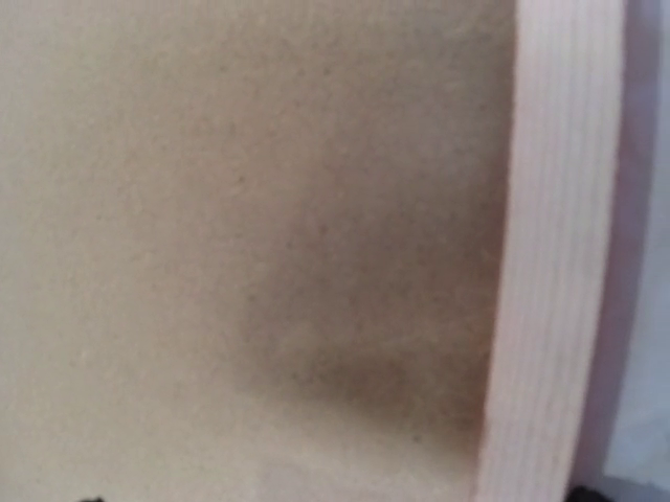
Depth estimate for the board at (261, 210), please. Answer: It's roughly 124 mm from the lens.
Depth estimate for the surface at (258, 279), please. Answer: It's roughly 128 mm from the lens.
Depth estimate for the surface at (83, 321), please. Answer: It's roughly 161 mm from the lens.
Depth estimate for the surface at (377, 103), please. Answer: It's roughly 109 mm from the lens.
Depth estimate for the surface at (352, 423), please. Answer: It's roughly 122 mm from the lens.
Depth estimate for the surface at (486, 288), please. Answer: It's roughly 103 mm from the lens.
